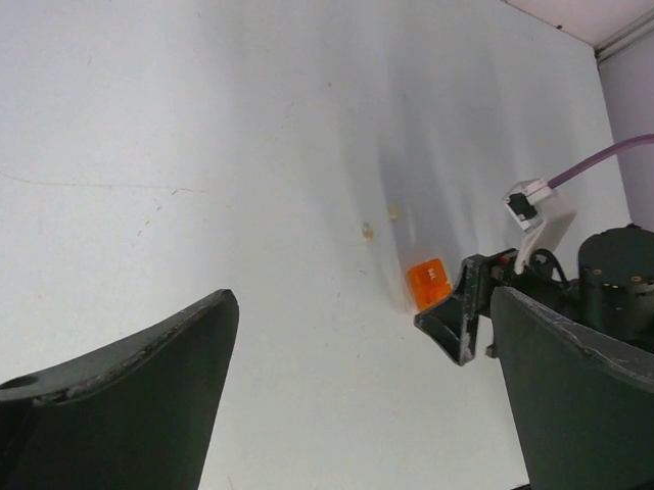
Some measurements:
* **the orange box @ x=426, y=275 sideways correction:** right 6.4cm
* **gripper approach distance the orange box @ x=426, y=275:** 19.6cm
